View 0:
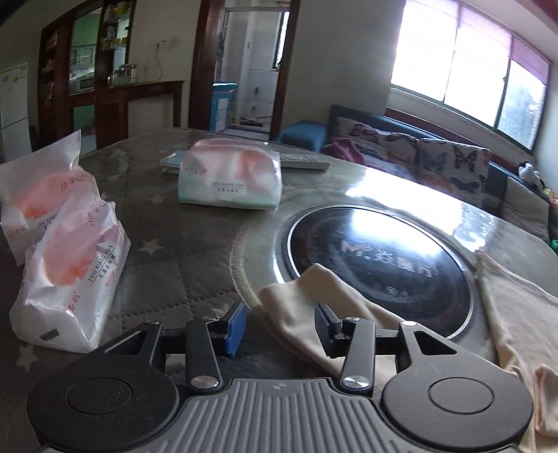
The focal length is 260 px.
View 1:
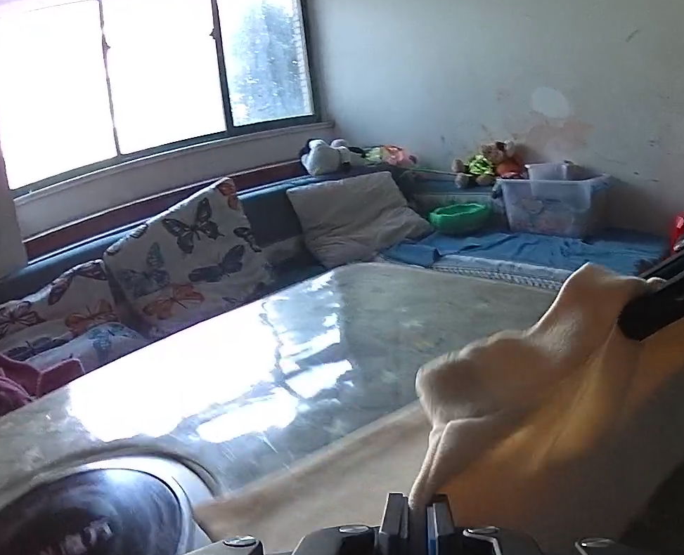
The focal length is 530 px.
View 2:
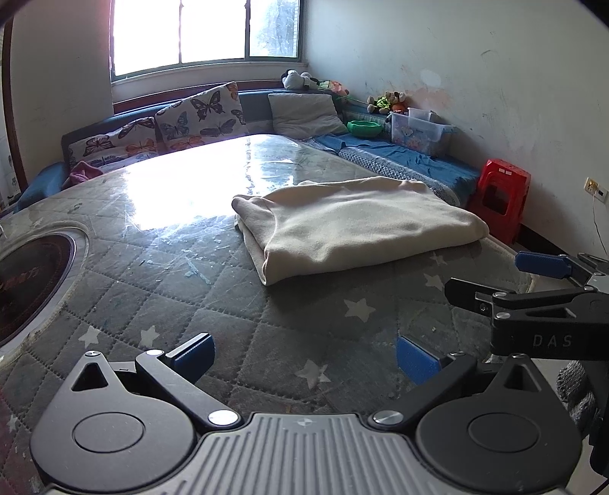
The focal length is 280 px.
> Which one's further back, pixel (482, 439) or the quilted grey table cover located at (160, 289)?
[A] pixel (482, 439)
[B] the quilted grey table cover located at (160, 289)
[B]
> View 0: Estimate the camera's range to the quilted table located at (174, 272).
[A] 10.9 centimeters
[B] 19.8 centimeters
[B]
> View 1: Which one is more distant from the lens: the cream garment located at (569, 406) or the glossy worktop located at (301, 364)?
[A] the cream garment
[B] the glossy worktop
[B]
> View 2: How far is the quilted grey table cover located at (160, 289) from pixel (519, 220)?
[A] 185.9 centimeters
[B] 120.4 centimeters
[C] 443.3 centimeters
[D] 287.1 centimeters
[A]
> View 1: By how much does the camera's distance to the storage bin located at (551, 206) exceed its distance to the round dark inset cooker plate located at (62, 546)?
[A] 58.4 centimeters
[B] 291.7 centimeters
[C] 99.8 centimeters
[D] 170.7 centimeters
[D]
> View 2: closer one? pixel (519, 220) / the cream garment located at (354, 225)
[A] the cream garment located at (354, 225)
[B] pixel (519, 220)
[A]
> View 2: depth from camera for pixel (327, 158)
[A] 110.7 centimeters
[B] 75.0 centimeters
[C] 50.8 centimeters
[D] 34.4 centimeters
[C]
